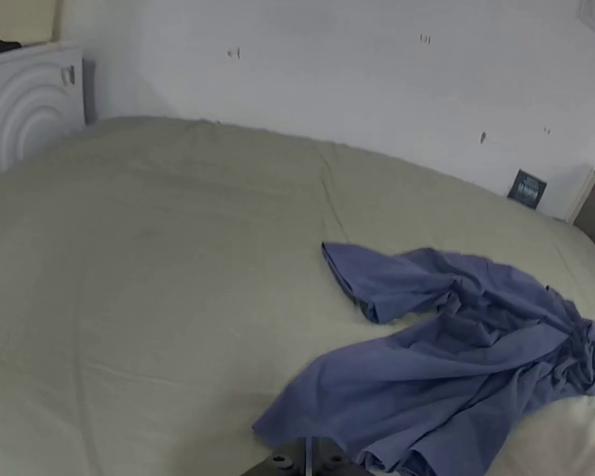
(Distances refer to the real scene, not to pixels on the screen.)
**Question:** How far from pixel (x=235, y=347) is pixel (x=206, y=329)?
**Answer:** roughly 36 millimeters

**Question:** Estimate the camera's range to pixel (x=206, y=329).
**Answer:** roughly 286 millimeters

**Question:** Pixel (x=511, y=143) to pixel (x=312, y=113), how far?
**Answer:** roughly 831 millimeters

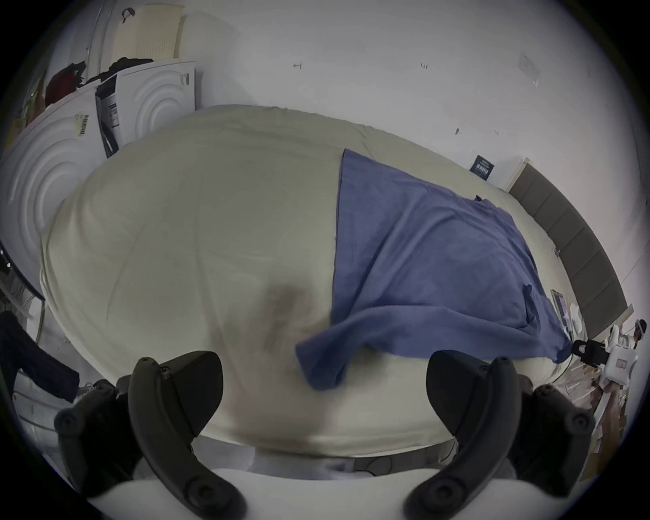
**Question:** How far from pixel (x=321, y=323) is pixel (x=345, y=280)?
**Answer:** roughly 53 millimeters

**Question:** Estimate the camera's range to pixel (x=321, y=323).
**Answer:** roughly 169 millimeters

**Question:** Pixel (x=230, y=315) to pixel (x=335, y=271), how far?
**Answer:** roughly 114 millimeters

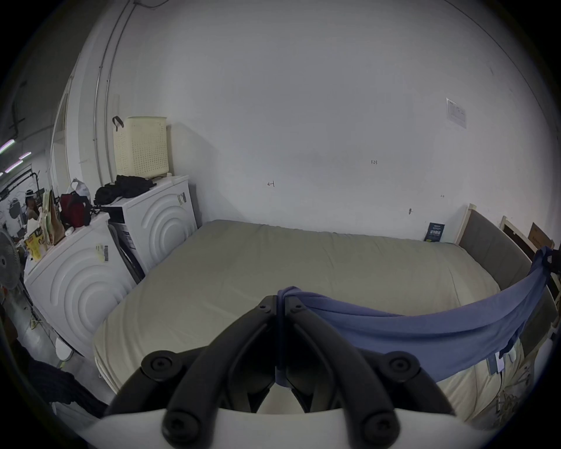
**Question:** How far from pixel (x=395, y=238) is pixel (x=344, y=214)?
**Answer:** roughly 407 millimeters

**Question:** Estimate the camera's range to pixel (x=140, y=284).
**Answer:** roughly 567 millimeters

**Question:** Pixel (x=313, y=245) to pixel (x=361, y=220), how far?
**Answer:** roughly 420 millimeters

